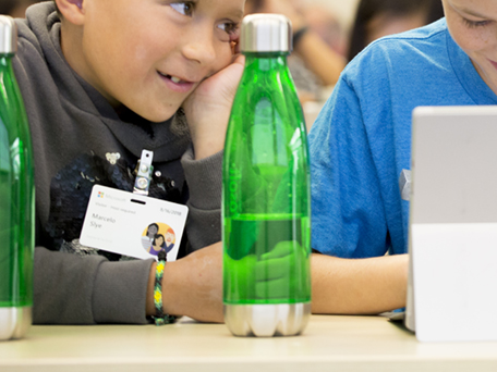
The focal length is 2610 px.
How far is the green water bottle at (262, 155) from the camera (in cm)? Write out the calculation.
Edges: (268, 13), (266, 335)
True size: about 26.6 cm
Apparent size = sqrt((268 - 266)^2 + (335 - 13)^2) = 322 px
Depth = focal length * true size / apparent size = 2610 * 26.6 / 322 = 215.6 cm
